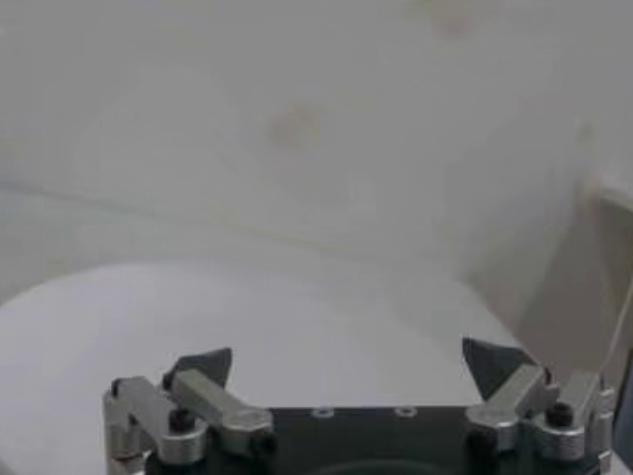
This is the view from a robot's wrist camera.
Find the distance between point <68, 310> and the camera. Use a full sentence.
The camera sees point <68, 310> at a depth of 38.9 cm.
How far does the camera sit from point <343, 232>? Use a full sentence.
The range from the camera to point <343, 232> is 72.3 cm.
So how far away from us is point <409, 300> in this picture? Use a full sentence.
Point <409, 300> has a depth from the camera of 60.8 cm.
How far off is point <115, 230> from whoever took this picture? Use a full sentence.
The distance between the lens and point <115, 230> is 62.4 cm.
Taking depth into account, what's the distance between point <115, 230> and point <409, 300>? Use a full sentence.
The distance from point <115, 230> to point <409, 300> is 32.5 cm.
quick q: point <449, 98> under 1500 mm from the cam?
Yes
